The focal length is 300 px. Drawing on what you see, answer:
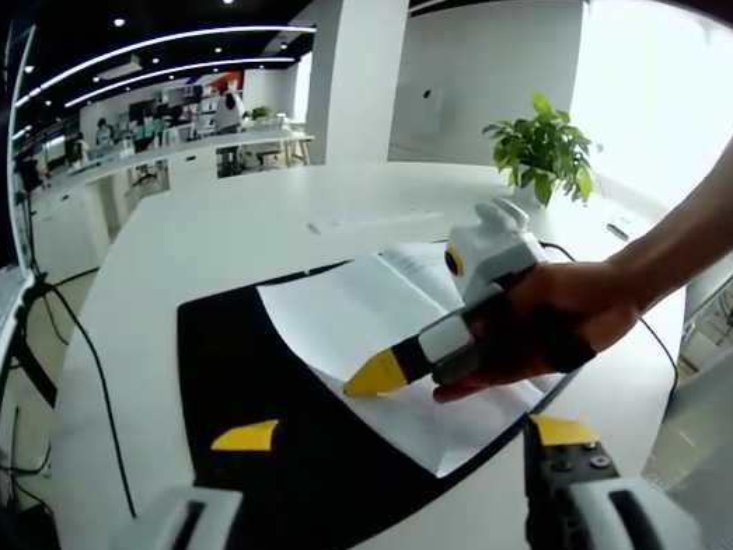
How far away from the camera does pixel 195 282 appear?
1.225 feet

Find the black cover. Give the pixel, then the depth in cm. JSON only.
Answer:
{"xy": [275, 375], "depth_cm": 25.2}

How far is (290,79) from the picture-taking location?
602.8cm

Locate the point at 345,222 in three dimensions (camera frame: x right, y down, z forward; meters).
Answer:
(-0.042, -0.103, 0.573)

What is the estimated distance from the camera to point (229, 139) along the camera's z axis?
7.367ft

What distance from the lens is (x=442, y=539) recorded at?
0.131 metres

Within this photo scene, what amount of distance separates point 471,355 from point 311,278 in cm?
25.9

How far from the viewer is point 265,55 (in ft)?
17.229

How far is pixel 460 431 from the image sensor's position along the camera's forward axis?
0.667 feet

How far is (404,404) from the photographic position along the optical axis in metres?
0.228

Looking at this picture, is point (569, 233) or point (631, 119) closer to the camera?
point (569, 233)

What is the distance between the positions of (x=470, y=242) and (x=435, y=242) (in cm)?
31.6

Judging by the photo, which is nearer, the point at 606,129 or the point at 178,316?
the point at 178,316

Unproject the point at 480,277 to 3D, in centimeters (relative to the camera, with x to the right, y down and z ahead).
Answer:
(7.8, 0.1, 19.3)

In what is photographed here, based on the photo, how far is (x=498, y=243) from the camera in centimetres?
19.2

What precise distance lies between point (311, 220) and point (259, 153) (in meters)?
3.859

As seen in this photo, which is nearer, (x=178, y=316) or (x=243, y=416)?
(x=243, y=416)
